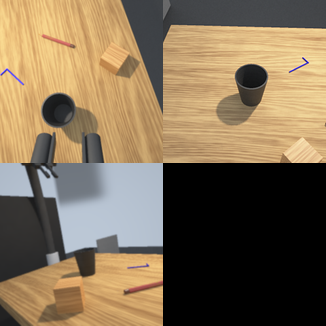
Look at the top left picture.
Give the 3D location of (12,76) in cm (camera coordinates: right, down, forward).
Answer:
(-19.1, -1.3, 48.7)

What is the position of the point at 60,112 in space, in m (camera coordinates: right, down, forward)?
(-0.055, 0.080, 0.454)

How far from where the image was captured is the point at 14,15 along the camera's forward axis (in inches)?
21.21

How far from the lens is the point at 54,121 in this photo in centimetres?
41.4

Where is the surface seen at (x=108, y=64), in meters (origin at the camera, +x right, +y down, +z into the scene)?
(0.067, -0.044, 0.443)

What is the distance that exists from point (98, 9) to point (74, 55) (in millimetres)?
166

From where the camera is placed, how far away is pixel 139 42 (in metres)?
1.40

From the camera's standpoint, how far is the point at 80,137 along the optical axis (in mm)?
441

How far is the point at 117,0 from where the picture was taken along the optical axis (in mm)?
543

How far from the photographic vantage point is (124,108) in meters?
0.46

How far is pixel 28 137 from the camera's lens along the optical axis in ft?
1.46

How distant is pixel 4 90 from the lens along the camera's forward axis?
477 millimetres

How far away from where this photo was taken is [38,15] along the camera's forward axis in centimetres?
53.6
